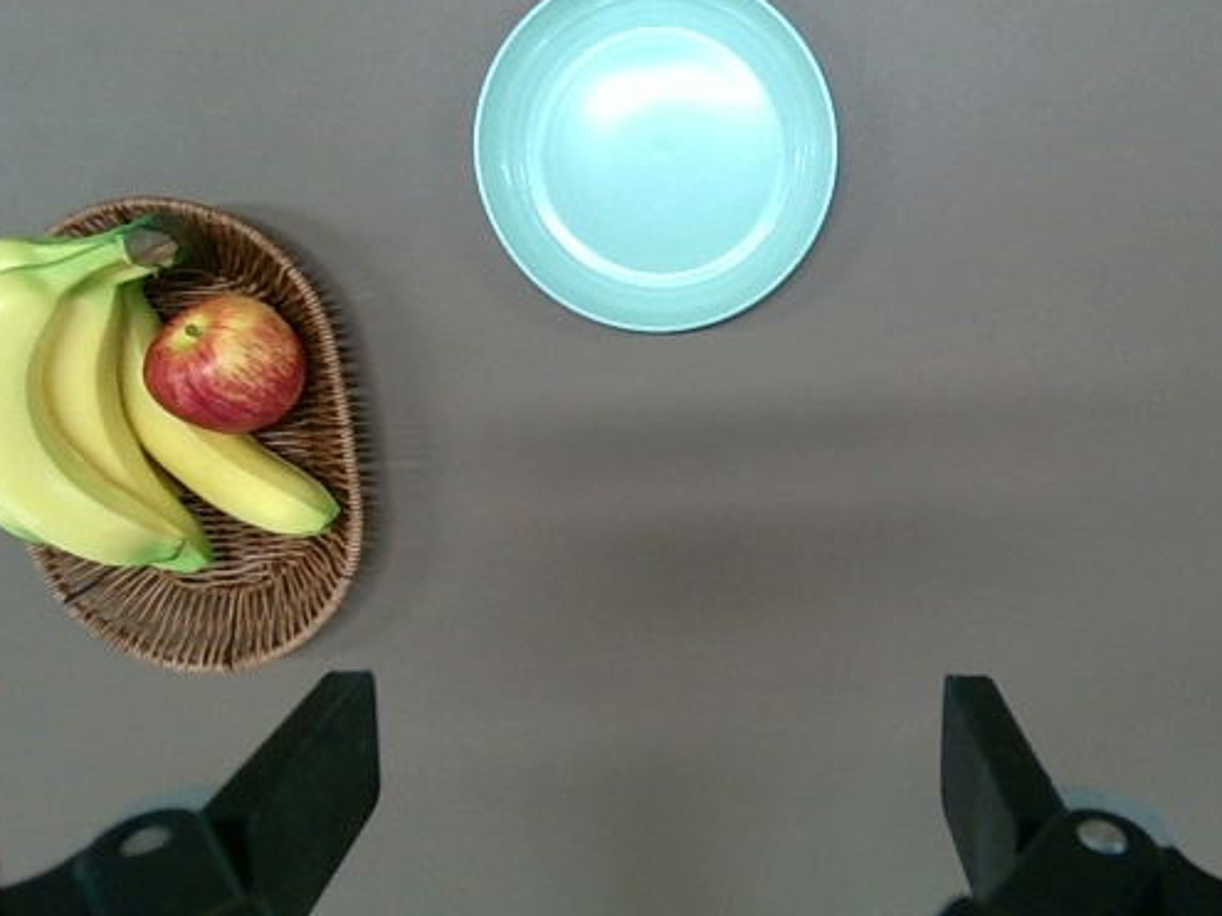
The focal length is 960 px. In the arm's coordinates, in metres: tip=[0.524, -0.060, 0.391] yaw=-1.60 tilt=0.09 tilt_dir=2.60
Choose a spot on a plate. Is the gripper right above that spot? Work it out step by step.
Plate: pixel (652, 119)
Spot straight below the gripper: (737, 324)
Error right in the picture ≈ -0.045 m
Error up in the picture ≈ 0.117 m
Picture right, in the arm's axes = (cos(yaw), sin(yaw)) = (cos(-1.60), sin(-1.60)) = (-0.029, -1.000)
Picture up, in the arm's axes = (-sin(yaw), cos(yaw)) = (1.000, -0.029)
Move = error right · picture right + error up · picture up = -0.045 · (-0.029, -1.000) + 0.117 · (1.000, -0.029) = (0.118, 0.042) m
Target = tip + move = (0.524, -0.060) + (0.118, 0.042) = (0.642, -0.018) m
Distance to move = √(0.118² + 0.042²) = 0.125 m
Lined up (within 0.02 m)? 0.125 ≥ 0.02, so no
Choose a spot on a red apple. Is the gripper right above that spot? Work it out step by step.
Red apple: pixel (225, 361)
Spot straight below the gripper: (737, 324)
Error right in the picture ≈ -0.262 m
Error up in the picture ≈ -0.004 m
Picture right, in the arm's axes = (cos(yaw), sin(yaw)) = (cos(-1.60), sin(-1.60)) = (-0.029, -1.000)
Picture up, in the arm's axes = (-sin(yaw), cos(yaw)) = (1.000, -0.029)
Move = error right · picture right + error up · picture up = -0.262 · (-0.029, -1.000) + (-0.004) · (1.000, -0.029) = (0.004, 0.262) m
Target = tip + move = (0.524, -0.060) + (0.004, 0.262) = (0.528, 0.202) m
Distance to move = √(0.004² + 0.262²) = 0.262 m
Lined up (within 0.02 m)? 0.262 ≥ 0.02, so no
